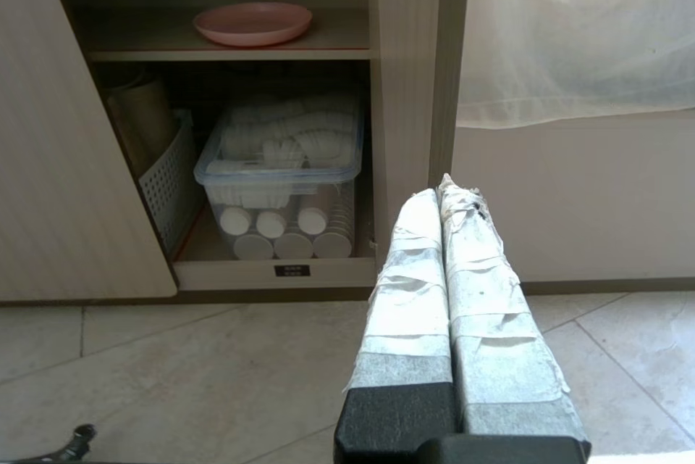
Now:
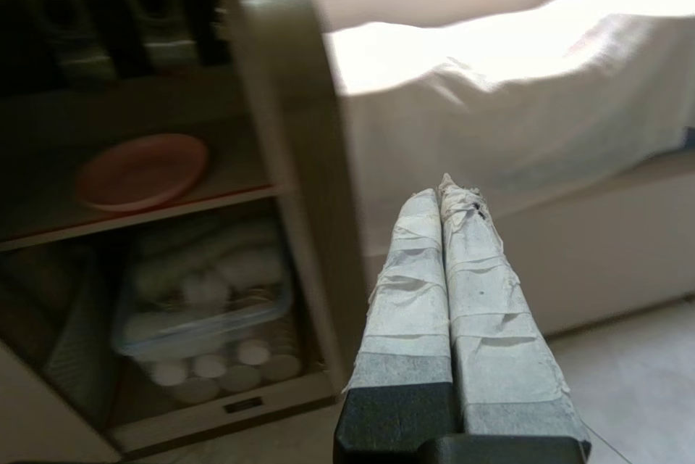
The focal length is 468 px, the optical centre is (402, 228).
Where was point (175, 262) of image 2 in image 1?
[260, 132]
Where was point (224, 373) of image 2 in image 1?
[281, 236]
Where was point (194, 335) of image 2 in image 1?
[266, 180]
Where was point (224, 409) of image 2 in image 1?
[275, 270]
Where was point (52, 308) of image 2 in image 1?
[149, 147]
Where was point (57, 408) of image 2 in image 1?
[138, 216]
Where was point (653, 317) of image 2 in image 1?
out of view
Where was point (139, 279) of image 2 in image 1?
[225, 138]
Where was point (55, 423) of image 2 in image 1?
[133, 232]
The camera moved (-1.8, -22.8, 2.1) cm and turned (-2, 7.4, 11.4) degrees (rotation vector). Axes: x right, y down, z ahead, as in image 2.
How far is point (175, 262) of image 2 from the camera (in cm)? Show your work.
Match in image 1: (260, 132)
Lens distortion: small
With the camera's turn undone = (260, 132) rotated by (2, -7.4, -11.4) degrees = (171, 148)
Disparity in y = 148 - 262 = -114 px
Pixels from centre = 148 - 228 = -80 px
Depth = (focal length × move down - pixels from centre × move ahead) / disparity = (468 × (-22.8) - (-80) × 2.1) / (-114) = (-10670.4 - (-168)) / (-114) = -10502.4 / (-114) = 92.1 cm
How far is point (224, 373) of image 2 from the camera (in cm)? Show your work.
Match in image 1: (281, 236)
Lens distortion: small
With the camera's turn undone = (281, 236) rotated by (2, -7.4, -11.4) degrees = (217, 251)
Disparity in y = 251 - 373 = -122 px
Pixels from centre = 251 - 228 = 23 px
Depth = (focal length × move down - pixels from centre × move ahead) / disparity = (468 × (-22.8) - 23 × 2.1) / (-122) = (-10670.4 - 48.3) / (-122) = -10718.7 / (-122) = 87.9 cm
